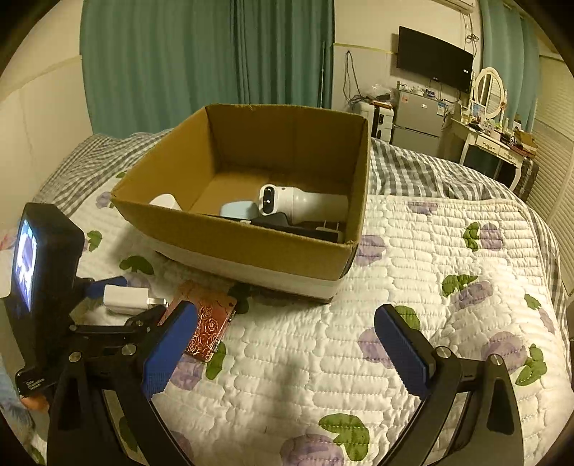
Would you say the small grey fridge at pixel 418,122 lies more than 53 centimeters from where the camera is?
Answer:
Yes
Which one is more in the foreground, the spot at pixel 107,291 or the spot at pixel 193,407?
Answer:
It's the spot at pixel 193,407.
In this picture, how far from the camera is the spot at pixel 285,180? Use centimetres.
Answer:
The camera is 30.9 centimeters from the spot at pixel 285,180.
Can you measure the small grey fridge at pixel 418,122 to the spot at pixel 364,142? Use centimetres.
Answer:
Estimated: 163.8 centimeters.
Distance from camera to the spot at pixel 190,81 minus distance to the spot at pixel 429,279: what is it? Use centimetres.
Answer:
Just about 97.5 centimeters.
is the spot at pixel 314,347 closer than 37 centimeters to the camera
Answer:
Yes
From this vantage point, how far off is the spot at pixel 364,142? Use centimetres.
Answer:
Maybe 20.9 centimeters.
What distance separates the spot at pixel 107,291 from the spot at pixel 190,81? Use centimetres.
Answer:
Estimated: 165.5 centimeters.
